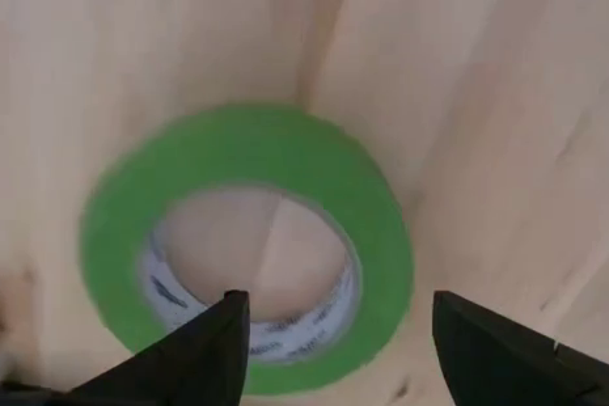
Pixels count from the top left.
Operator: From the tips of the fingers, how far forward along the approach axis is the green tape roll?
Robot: Ignoring sideways offset, the green tape roll is ahead of the fingertips along the tool axis by 1.4in.
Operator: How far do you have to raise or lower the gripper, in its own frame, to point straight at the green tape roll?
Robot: In the gripper frame, the vertical correction needed to align with the green tape roll is 1.5in up.
